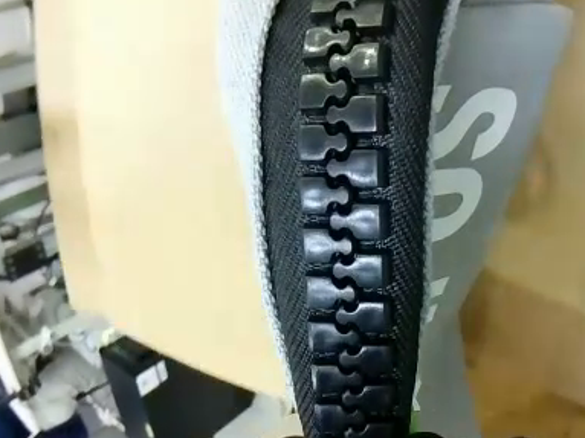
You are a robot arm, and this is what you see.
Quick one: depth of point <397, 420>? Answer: Its depth is about 0.088 m.
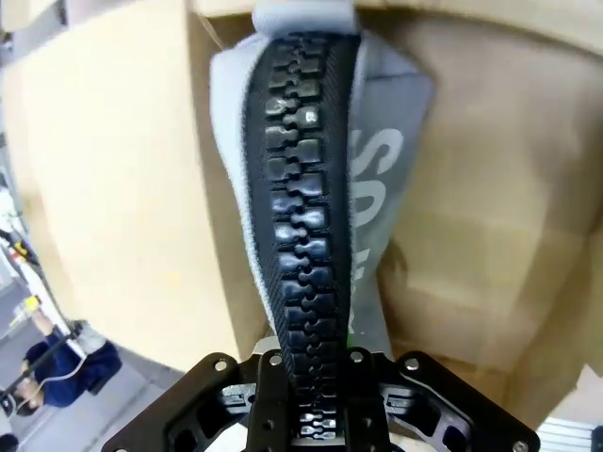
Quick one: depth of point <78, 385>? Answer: Its depth is about 1.876 m.
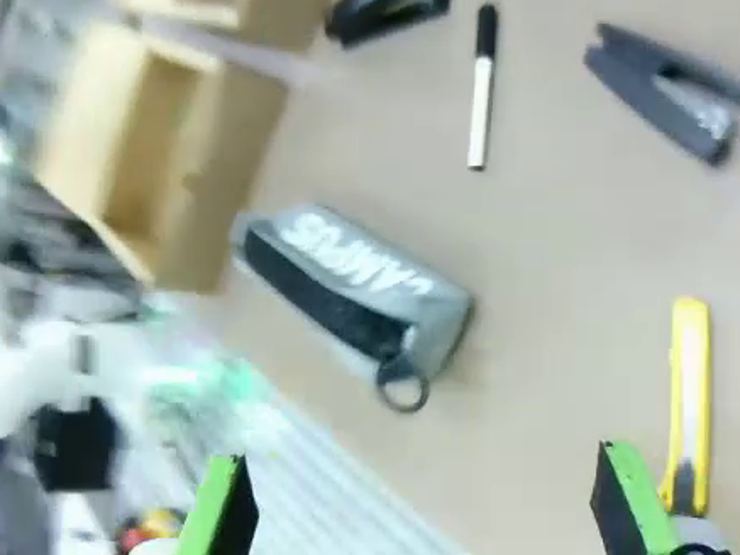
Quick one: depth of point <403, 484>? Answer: Its depth is about 0.481 m.
